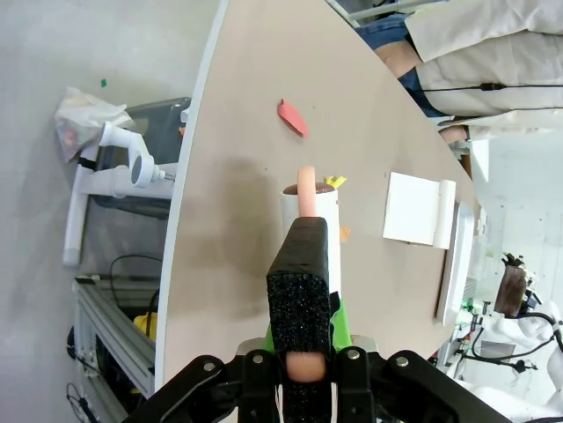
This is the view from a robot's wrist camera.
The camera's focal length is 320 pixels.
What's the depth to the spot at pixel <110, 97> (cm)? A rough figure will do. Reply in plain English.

Relative to the camera, the spot at pixel <110, 97> sits at a depth of 91 centimeters.

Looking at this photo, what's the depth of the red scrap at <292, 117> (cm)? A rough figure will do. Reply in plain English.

Relative to the camera, the red scrap at <292, 117> sits at a depth of 29 centimeters.

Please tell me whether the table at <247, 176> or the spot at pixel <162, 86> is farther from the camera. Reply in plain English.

Checking the table at <247, 176> against the spot at pixel <162, 86>, the farther from the camera turns out to be the spot at pixel <162, 86>.

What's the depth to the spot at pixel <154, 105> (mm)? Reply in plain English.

The distance from the camera to the spot at pixel <154, 105> is 777 millimeters.

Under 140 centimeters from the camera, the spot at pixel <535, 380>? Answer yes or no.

no

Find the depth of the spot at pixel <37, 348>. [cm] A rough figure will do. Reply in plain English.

The distance from the camera to the spot at pixel <37, 348> is 74 centimeters.

